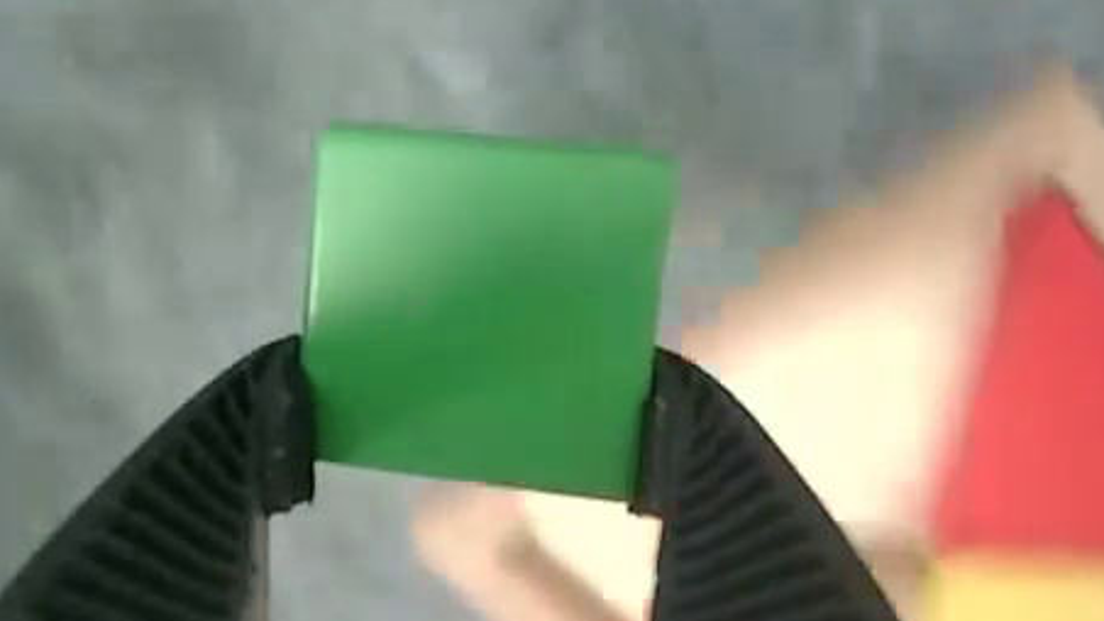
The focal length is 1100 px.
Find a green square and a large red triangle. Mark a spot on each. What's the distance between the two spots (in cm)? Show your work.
Green square: at (482, 287), depth ≈ 12.0 cm
Large red triangle: at (1102, 451), depth ≈ 16.8 cm
Offset across the image ≈ 9.7 cm
Depth offset = 16.8 - 12.0 = 4.8 cm
Total distance = √(offset across the image² + depth offset²) = √(9.7² + 4.8²) = 10.8 cm
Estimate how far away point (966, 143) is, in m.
0.16
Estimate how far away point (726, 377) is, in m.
0.17
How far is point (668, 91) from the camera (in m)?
0.15
